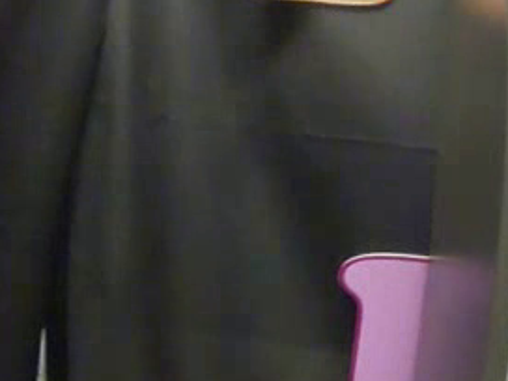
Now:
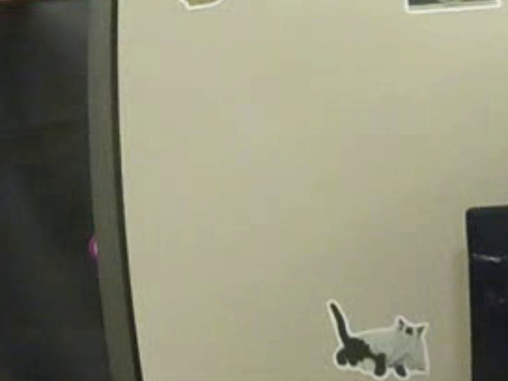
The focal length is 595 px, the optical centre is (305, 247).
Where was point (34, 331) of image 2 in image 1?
[261, 347]
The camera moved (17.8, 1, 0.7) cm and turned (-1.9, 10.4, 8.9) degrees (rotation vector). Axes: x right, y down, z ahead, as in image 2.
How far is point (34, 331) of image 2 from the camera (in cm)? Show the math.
Same point in image 1: (261, 347)
Lens distortion: too large to triangulate
Estimated depth ≈ 68.1 cm
